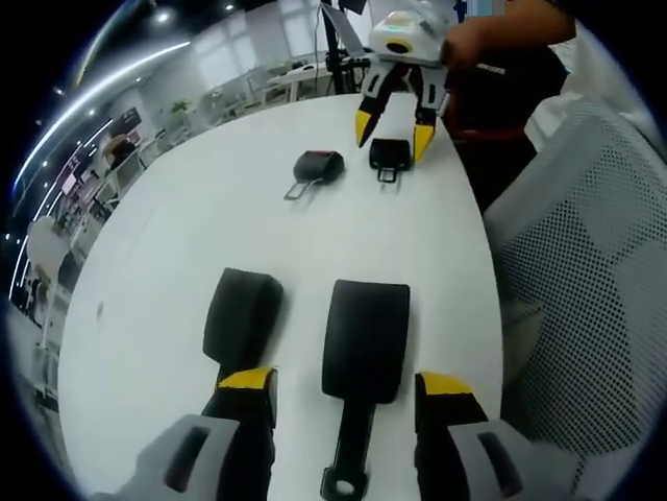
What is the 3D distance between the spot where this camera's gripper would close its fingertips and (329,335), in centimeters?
2.5

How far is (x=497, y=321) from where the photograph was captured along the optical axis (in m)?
0.14

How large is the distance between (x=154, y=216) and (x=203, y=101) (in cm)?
273.5

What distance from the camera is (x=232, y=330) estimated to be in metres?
0.14

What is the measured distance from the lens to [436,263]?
0.17 m

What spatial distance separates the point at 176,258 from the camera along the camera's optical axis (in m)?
0.22

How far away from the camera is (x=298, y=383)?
0.451ft

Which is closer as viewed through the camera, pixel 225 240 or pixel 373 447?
pixel 373 447

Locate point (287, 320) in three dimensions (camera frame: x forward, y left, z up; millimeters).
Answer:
(165, 42, -44)

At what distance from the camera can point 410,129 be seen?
30.8 centimetres

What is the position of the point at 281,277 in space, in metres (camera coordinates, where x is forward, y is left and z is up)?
(0.188, 0.052, -0.011)

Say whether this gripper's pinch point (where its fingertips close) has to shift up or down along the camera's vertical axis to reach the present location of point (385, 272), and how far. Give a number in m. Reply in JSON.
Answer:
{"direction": "up", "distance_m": 0.052}

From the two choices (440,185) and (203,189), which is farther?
(203,189)

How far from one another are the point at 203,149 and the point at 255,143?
0.667 feet

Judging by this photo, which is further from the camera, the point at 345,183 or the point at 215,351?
the point at 345,183

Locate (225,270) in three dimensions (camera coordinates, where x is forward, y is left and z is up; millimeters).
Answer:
(165, 96, -5)

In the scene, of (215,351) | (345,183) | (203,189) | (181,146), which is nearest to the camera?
(215,351)

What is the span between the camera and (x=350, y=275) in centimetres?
18.0

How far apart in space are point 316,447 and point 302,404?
3.3cm

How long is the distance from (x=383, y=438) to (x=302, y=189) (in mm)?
251

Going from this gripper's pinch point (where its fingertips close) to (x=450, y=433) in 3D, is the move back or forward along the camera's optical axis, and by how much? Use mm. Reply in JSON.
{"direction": "back", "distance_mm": 65}

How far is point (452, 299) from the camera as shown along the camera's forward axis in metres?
0.16

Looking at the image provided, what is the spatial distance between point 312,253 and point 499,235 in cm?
18.3

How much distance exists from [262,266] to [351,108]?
0.41 m

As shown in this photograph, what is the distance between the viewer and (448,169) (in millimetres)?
240

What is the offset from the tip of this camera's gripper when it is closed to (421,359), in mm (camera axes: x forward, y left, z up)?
(20, -52, -7)

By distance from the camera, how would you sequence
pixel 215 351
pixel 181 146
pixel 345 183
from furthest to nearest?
pixel 181 146
pixel 345 183
pixel 215 351
